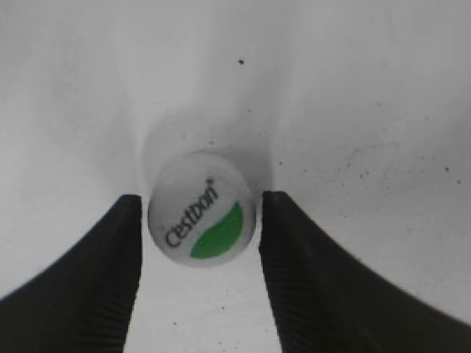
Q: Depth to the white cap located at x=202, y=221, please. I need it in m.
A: 0.109
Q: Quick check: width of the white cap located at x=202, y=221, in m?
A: 0.030
